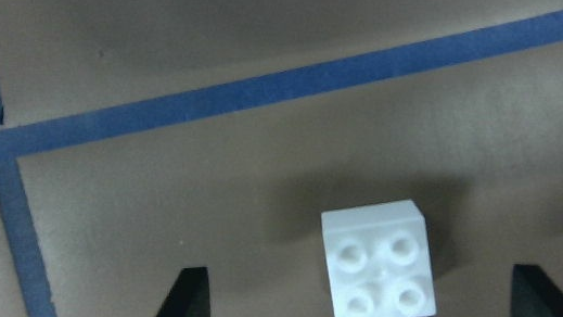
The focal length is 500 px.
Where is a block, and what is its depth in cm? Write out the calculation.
Pixel: (378, 276)
Edges: (328, 271), (430, 256)
Size in the image = √((430 - 328)² + (271 - 256)²) = 103 px
Real size ≈ 3.2 cm
Distance = focal length × real size / size in the image = 500 × 3.2 / 103 = 15.5 cm
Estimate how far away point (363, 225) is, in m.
0.158
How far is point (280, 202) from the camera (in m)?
0.176
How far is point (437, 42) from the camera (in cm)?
17.4
